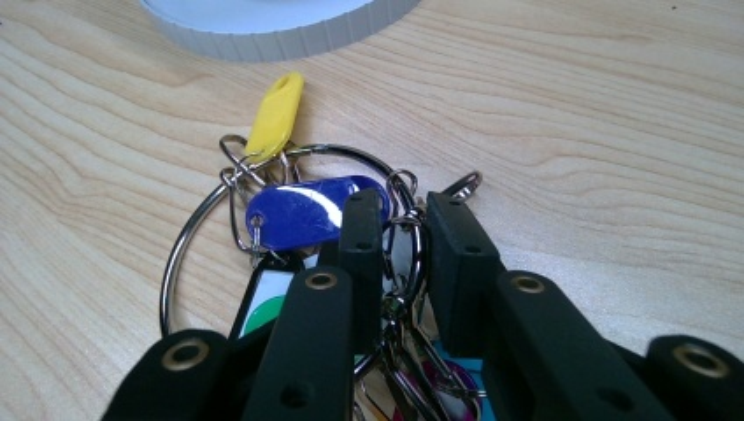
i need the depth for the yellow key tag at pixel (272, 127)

About 14.3 cm.

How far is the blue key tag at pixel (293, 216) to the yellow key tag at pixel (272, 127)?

Just about 4.3 cm.

